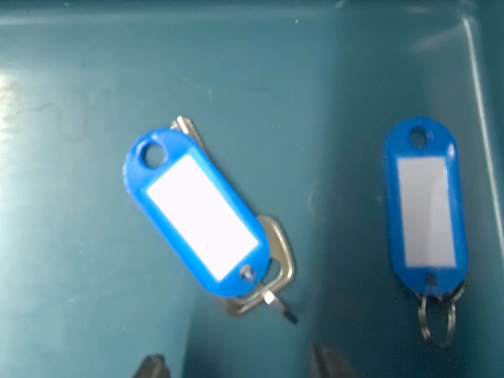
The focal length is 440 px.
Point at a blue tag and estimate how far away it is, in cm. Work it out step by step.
Location: (197, 211)
Edge pixels: (140, 138), (255, 285)
Size in the image = √((255 - 140)² + (285 - 138)²) = 187 px
Physical size ≈ 4.7 cm
Distance = focal length · physical size / size in the image = 440 · 4.7 / 187 = 11.1 cm
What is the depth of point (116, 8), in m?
0.12
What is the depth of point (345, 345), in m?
0.12
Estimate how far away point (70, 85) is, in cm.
11.7
